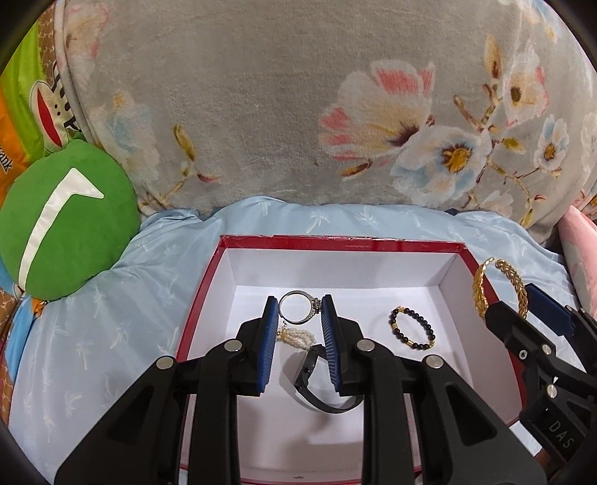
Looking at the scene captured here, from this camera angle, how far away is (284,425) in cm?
17.6

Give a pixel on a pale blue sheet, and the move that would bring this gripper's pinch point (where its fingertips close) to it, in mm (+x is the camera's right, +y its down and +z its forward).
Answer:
(112, 298), offset (-300, 56, 140)

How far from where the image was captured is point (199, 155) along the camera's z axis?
1.113 ft

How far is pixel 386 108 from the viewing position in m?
0.278

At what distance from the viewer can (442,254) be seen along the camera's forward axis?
0.272 m

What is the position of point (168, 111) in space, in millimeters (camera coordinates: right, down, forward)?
(-202, -202, 271)

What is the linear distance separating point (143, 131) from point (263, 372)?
0.406 m

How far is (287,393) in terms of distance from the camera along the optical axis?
20.4 cm

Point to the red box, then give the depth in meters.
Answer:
(335, 242), 0.264 meters

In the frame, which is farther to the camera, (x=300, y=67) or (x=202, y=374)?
(x=300, y=67)

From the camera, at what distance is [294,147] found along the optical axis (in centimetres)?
33.9

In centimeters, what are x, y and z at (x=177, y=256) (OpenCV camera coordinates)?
(-18.8, 2.2, 32.2)

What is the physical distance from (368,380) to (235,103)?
1.127 ft

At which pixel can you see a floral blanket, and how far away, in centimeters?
[280,112], 29.1 centimeters

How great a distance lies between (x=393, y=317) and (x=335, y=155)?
0.259 m

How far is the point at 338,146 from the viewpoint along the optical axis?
13.20 inches

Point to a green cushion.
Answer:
(67,220)

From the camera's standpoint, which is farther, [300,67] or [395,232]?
[395,232]

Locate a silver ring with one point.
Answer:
[297,306]

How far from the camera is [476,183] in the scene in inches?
14.84

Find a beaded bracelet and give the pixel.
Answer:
(412, 328)

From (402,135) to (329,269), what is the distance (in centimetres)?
24.2

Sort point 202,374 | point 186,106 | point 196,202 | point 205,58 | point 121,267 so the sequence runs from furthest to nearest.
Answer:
1. point 196,202
2. point 121,267
3. point 186,106
4. point 205,58
5. point 202,374
